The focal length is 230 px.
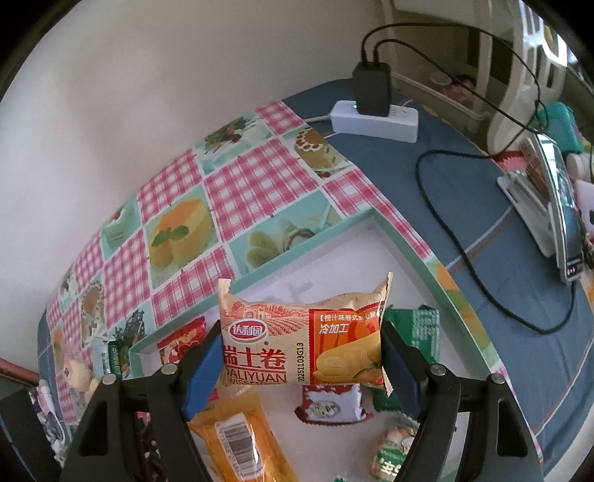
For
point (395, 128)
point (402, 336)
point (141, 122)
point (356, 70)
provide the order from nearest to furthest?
point (402, 336)
point (356, 70)
point (395, 128)
point (141, 122)

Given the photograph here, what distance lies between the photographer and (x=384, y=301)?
3.89 inches

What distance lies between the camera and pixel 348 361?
91mm

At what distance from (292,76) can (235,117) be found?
0.13 m

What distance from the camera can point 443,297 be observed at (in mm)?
142

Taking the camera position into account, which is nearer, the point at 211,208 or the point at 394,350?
the point at 394,350

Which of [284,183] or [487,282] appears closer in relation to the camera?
[487,282]

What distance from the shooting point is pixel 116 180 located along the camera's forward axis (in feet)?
1.00

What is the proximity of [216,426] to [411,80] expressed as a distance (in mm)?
569

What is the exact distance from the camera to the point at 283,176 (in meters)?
0.26

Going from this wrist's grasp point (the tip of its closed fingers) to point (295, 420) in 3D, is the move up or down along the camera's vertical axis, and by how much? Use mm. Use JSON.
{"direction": "down", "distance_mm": 92}

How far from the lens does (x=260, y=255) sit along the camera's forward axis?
0.735 ft

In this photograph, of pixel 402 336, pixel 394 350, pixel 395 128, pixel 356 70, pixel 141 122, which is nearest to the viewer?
pixel 394 350

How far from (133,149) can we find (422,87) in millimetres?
535

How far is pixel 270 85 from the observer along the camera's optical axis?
0.32 m

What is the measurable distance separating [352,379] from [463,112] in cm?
41.5

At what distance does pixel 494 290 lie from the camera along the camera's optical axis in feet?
0.49

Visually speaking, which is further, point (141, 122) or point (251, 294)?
point (141, 122)

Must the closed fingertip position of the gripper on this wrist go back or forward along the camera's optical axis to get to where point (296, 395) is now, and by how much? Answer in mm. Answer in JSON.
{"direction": "forward", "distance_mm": 32}

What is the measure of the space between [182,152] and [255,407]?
1.318 ft

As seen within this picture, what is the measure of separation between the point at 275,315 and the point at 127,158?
416 millimetres

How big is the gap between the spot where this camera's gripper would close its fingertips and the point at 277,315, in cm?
3.7

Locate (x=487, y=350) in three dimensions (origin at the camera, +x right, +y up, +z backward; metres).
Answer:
(0.157, -0.075, -0.134)

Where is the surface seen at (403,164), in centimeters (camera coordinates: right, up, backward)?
(11.7, 11.1, -22.7)

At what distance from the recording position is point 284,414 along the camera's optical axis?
156mm

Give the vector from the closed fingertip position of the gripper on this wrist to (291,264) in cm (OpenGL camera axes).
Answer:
(-0.9, 3.4, -6.6)

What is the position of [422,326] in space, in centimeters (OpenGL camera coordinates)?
(8.3, -4.5, -13.5)
